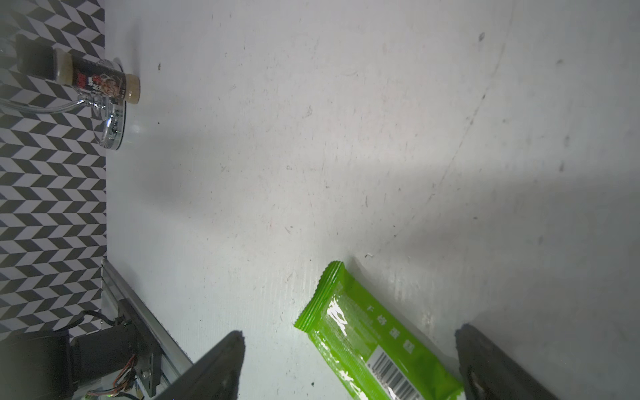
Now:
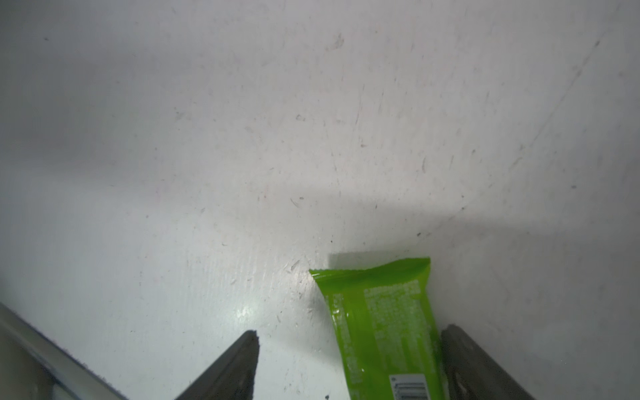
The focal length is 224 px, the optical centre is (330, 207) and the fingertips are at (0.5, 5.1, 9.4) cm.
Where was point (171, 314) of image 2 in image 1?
[220, 309]
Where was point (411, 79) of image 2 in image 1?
[355, 135]
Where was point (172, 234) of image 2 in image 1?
[220, 252]
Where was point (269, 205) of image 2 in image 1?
[273, 231]
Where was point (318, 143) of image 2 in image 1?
[300, 186]
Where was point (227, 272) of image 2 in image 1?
[251, 280]
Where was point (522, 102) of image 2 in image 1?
[432, 148]
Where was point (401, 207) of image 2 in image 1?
[353, 234]
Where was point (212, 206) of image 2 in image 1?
[241, 232]
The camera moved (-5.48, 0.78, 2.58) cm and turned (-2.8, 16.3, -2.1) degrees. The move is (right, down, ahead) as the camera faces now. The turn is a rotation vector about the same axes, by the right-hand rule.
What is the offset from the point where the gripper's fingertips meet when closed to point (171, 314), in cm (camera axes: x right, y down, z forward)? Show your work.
In image 1: (220, 309)
Lens distortion: small
With the camera's turn undone = (220, 309) rotated by (2.8, -16.3, 2.1) degrees = (125, 310)
Disparity in x = 125 − 171 = -46 px
Pixels from centre = 125 − 330 = -205 px
Depth = (focal length × move right − pixels from centre × move ahead) / disparity = (224 × (-5.48) − (-205) × 2.58) / (-46) = (-1227.52 − (-528.9)) / (-46) = -698.62 / (-46) = 15.2 cm
Right of the camera ≈ -10.9 cm
Down from the camera ≈ 6.8 cm
Offset = (right, down, depth) − fingertips = (-10.9, 6.8, 15.2) − (0.5, 5.1, 9.4) = (-11.4, 1.7, 5.8) cm
Would closing now pinch that exact spot? no
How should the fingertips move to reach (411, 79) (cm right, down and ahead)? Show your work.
In image 1: (355, 135)
Lens distortion: small
With the camera's turn undone = (355, 135) rotated by (2.8, -16.3, 2.1) degrees = (294, 122)
Disparity in x = 294 − 411 = -117 px
Pixels from centre = 294 − 330 = -36 px
Depth = (focal length × move right − pixels from centre × move ahead) / disparity = (224 × (-5.48) − (-36) × 2.58) / (-117) = (-1227.52 − (-92.88)) / (-117) = -1134.64 / (-117) = 9.7 cm
Right of the camera ≈ 3.5 cm
Down from the camera ≈ -5.2 cm
Offset = (right, down, depth) − fingertips = (3.5, -5.2, 9.7) − (0.5, 5.1, 9.4) = (3.0, -10.3, 0.3) cm
Would closing now pinch that exact spot? no
